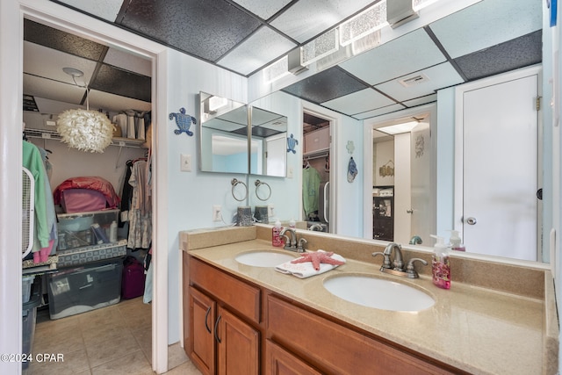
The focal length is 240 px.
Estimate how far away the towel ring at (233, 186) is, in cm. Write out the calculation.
Edges: (237, 179), (238, 201)
Physical size ≈ 18.3 cm
Size in pixels = √((238 - 237)² + (201 - 179)²) = 22 px
Depth = focal length × physical size / size in pixels = 240 × 18.3 / 22 = 199.6 cm
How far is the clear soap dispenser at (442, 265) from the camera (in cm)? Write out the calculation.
Edges: (440, 236), (441, 288)
Physical size ≈ 19.8 cm
Size in pixels = √((441 - 440)² + (288 - 236)²) = 52 px
Depth = focal length × physical size / size in pixels = 240 × 19.8 / 52 = 91.4 cm
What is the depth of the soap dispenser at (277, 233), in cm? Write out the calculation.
Edges: (277, 219), (277, 247)
Physical size ≈ 18.7 cm
Size in pixels = 247 - 219 = 28 px
Depth = focal length × physical size / size in pixels = 240 × 18.7 / 28 = 160.3 cm
